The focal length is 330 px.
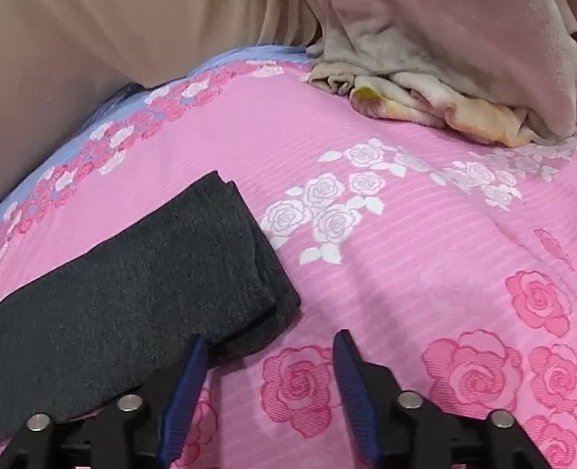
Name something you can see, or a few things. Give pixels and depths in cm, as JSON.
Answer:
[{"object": "pants", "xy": [145, 297], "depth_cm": 14.5}]

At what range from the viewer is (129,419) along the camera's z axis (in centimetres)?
6.2

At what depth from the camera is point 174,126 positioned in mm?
289

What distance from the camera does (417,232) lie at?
0.455 feet

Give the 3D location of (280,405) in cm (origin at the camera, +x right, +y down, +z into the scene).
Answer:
(-0.3, 6.6, 11.3)

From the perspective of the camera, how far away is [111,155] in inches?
11.92

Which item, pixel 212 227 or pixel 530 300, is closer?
pixel 530 300

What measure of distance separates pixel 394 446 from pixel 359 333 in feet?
0.203

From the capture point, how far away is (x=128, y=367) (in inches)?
4.80

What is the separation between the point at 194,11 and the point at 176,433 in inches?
17.43

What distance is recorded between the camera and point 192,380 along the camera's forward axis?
91 millimetres

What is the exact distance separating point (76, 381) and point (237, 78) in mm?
317

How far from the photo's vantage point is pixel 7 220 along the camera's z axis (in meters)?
0.330

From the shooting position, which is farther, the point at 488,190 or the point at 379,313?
the point at 488,190

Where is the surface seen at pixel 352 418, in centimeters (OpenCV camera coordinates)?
(2.0, 5.5, 8.5)

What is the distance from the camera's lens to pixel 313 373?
0.118 m

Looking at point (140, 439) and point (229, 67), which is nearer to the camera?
point (140, 439)

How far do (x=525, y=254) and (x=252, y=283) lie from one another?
12.5 centimetres
